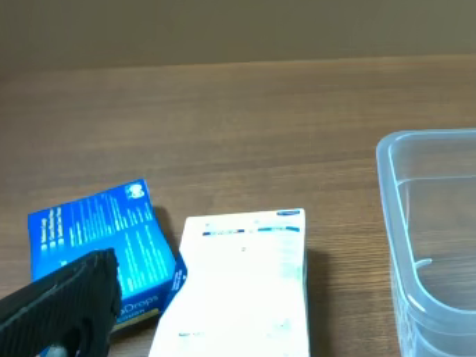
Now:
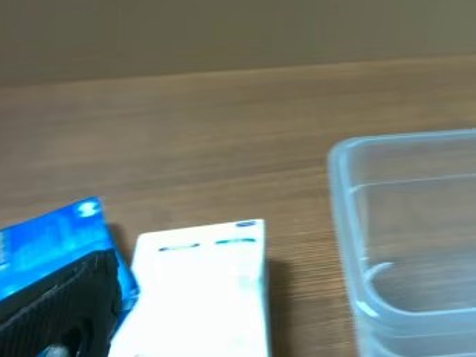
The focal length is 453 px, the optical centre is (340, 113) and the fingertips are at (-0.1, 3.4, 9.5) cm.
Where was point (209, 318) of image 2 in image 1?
[252, 303]
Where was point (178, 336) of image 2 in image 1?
[222, 320]
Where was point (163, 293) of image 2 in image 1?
[206, 277]
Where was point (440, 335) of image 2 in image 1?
out of view
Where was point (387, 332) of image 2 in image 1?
[437, 329]
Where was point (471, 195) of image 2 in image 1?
out of view
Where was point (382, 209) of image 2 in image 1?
[426, 204]
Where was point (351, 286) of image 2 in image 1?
[397, 280]
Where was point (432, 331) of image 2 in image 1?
out of view
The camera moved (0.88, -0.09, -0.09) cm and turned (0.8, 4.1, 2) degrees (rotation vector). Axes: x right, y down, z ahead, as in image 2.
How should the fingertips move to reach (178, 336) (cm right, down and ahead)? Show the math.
Same point in image 1: (222, 320)
Lens distortion: small, but the point shifts too little to triangulate reliably
Depth ~ 22.8 cm
Right of the camera ~ -8.3 cm
Down from the camera ~ 11.4 cm
From the fingertips = (right, down, depth) - fingertips = (-8.3, 11.4, 22.8) - (-0.1, 3.4, 9.5) = (-8.2, 8.0, 13.3) cm
Between the fingers? no
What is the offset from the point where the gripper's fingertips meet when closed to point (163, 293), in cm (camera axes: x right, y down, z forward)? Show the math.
Same point in image 1: (206, 277)
Lens distortion: small, but the point shifts too little to triangulate reliably
Depth ~ 25.1 cm
Right of the camera ~ -9.9 cm
Down from the camera ~ 10.1 cm
From the fingertips = (right, down, depth) - fingertips = (-9.9, 10.1, 25.1) - (-0.1, 3.4, 9.5) = (-9.8, 6.7, 15.6) cm
Between the fingers? no
